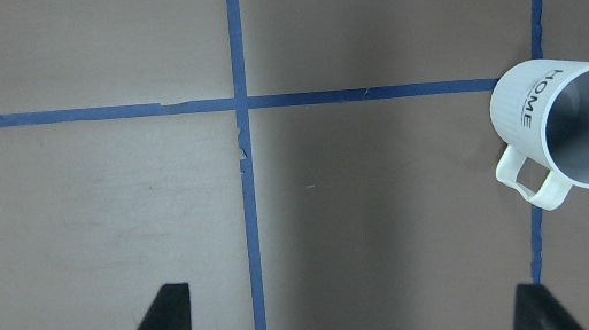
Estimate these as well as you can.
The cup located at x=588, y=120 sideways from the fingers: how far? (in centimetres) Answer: 20.5 cm right
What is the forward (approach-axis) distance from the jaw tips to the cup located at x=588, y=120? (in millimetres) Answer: 253 mm
